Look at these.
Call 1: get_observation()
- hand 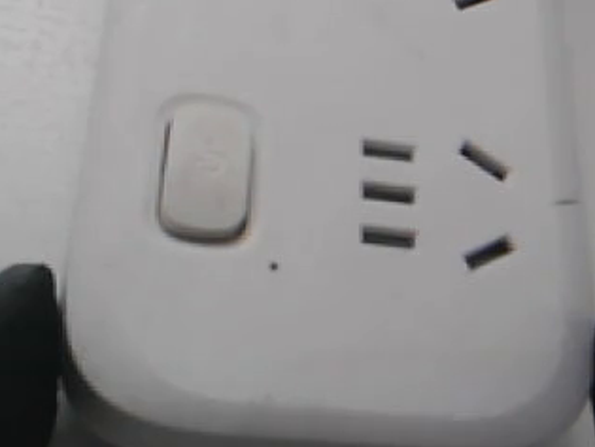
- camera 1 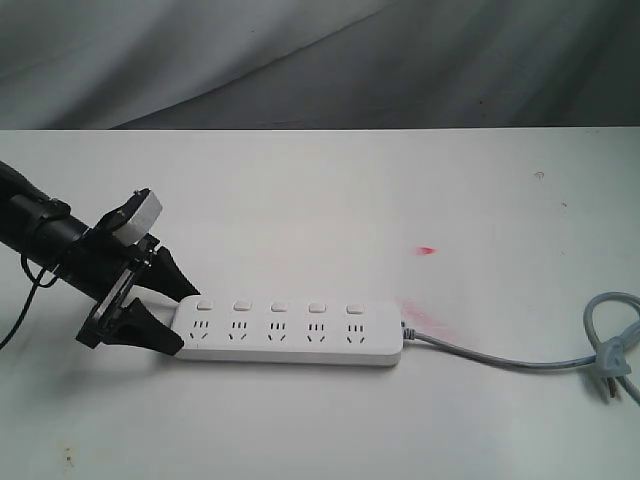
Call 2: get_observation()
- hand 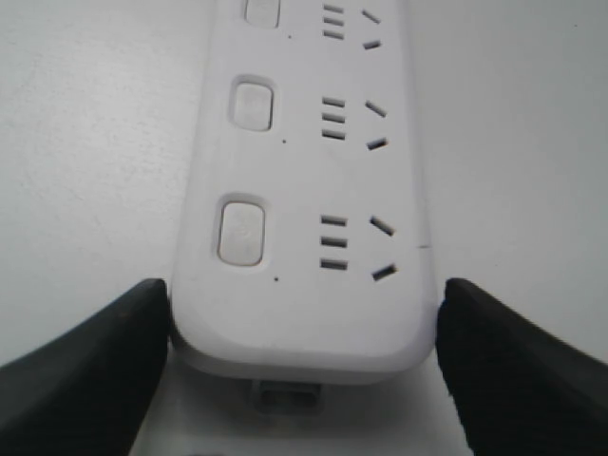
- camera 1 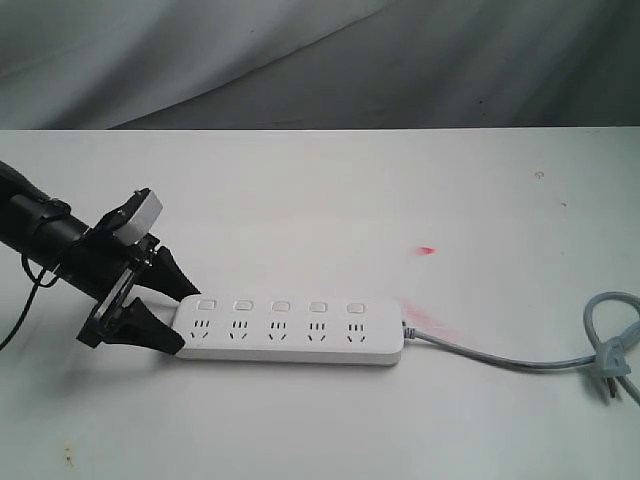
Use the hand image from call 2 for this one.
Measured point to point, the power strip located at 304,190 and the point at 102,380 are seven centimetres apart.
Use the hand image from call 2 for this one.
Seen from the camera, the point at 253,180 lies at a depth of thirteen centimetres.
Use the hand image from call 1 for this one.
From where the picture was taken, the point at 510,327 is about twelve centimetres away.
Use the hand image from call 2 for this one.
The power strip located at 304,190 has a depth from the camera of thirteen centimetres.
